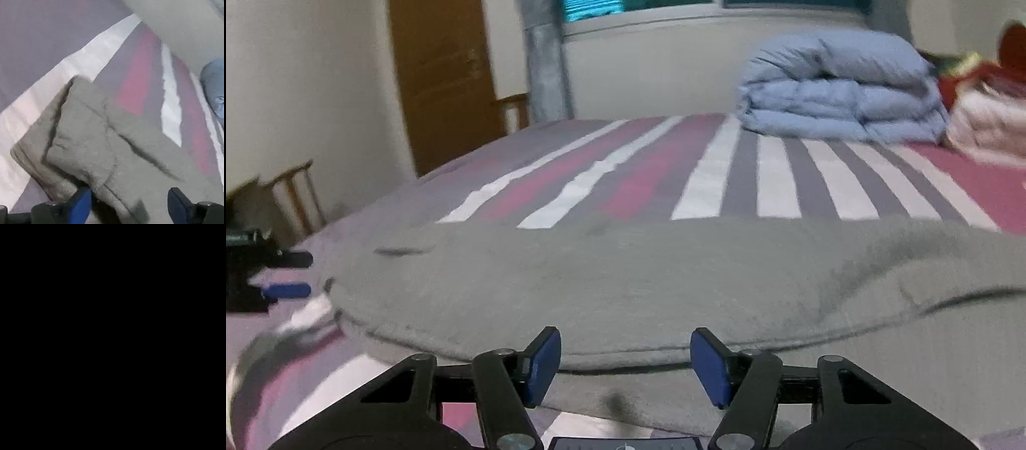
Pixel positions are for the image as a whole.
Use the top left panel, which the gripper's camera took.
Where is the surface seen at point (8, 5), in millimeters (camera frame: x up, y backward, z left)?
(156, -318, 151)

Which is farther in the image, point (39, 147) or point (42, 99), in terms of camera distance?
point (42, 99)

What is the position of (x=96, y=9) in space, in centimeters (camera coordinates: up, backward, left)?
(27.7, -63.8, 4.6)

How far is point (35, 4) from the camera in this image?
0.38 metres

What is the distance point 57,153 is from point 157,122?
0.925 ft

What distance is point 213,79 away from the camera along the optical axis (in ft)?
3.37

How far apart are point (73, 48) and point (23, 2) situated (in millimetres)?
115

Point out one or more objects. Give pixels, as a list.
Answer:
- grey fleece pants [110,147]

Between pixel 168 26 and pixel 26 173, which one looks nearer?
pixel 26 173

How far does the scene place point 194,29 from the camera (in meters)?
1.60

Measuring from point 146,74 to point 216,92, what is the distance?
1.535ft

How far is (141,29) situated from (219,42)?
92.6 centimetres

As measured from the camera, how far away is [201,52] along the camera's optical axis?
167.7 centimetres

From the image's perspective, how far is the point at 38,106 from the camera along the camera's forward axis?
245mm

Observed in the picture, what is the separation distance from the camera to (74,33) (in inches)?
16.90

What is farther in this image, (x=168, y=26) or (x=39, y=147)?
(x=168, y=26)

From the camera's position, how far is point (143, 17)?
1602 mm

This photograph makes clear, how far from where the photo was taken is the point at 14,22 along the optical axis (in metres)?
0.31
